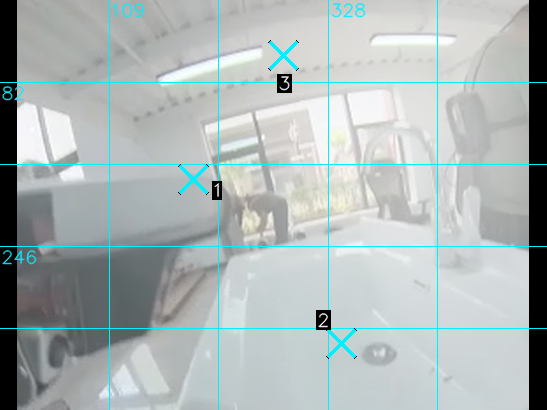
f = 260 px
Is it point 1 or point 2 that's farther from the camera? point 2
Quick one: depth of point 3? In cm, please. 370 cm
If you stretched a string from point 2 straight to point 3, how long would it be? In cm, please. 398 cm
